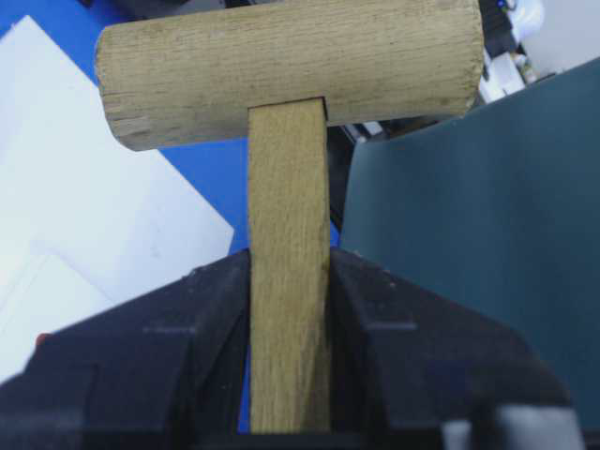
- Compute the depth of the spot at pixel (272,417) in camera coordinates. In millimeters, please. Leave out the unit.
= 133
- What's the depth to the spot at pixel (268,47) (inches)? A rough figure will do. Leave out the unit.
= 6
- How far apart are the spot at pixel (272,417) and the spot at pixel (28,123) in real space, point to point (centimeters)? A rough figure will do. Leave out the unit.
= 32
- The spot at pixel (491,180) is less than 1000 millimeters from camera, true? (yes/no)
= Yes.
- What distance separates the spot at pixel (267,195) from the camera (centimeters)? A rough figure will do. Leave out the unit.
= 15
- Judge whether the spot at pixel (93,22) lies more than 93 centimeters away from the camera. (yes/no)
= No.
